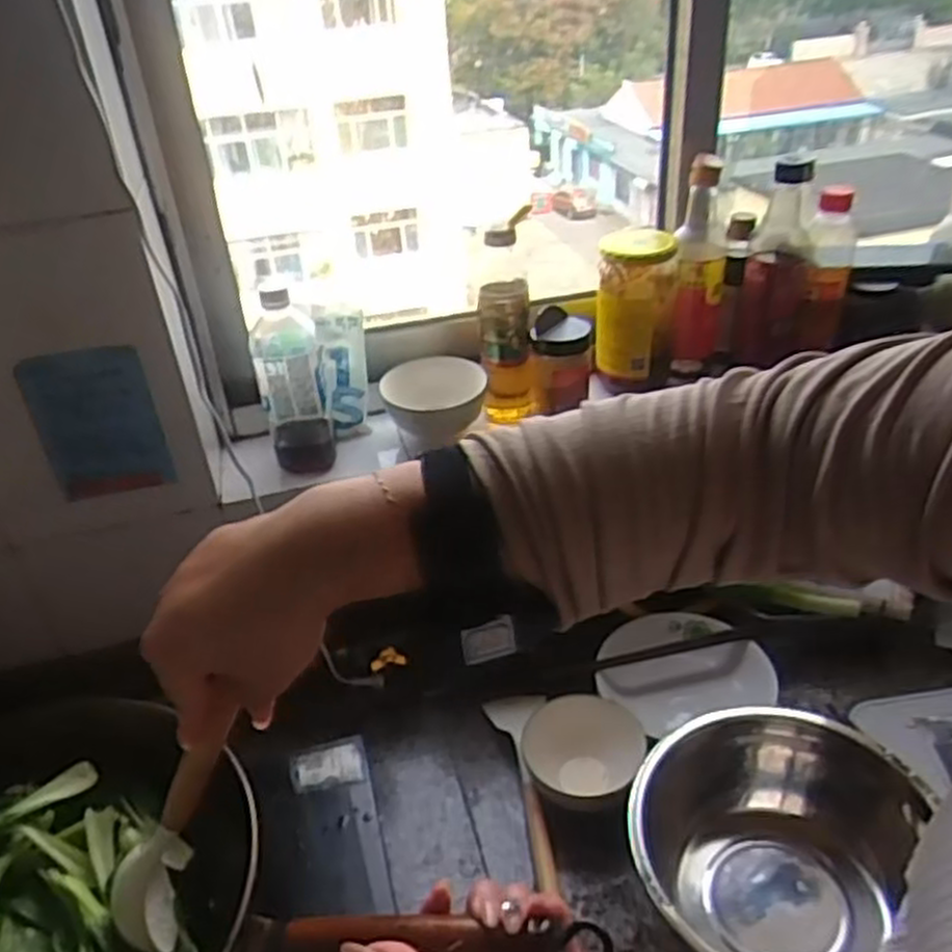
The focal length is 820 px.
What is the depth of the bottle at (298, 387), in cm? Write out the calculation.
Endpoints: (271, 276), (307, 474)
Actual span ≈ 20.8 cm
Span in pixels = √((307 − 271)² + (474 − 276)²) = 201 px
Distance = focal length × actual span ÷ span in pixels = 820 × 20.8 ÷ 201 = 84.9 cm
